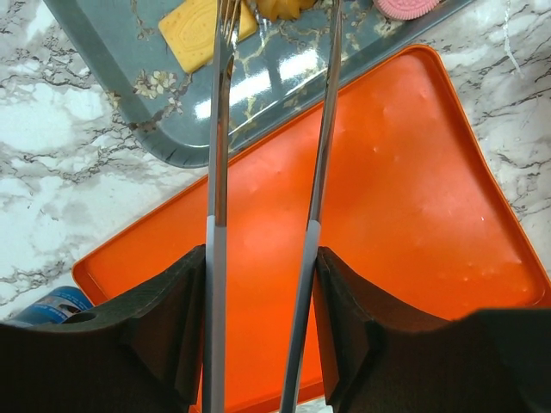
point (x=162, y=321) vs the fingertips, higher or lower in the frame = Lower
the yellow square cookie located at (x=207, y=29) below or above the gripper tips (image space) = Above
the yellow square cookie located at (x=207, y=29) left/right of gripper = Left
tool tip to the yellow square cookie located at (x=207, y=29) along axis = 13.7 centimetres
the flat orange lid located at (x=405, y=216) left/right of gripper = Right
